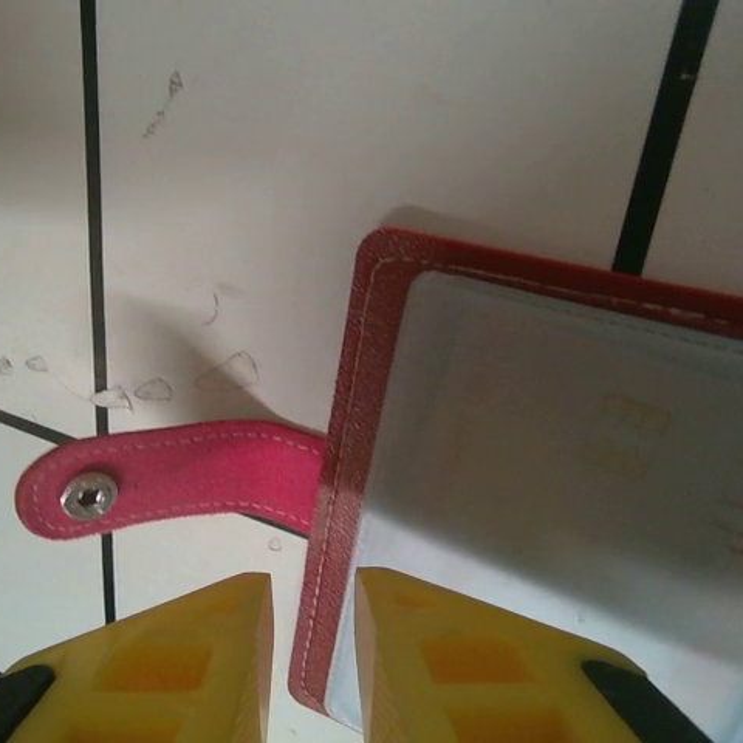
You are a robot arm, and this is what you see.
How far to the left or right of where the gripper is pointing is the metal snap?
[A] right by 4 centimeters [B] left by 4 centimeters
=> [B] left by 4 centimeters
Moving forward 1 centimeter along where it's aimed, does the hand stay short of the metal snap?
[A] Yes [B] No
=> [A] Yes
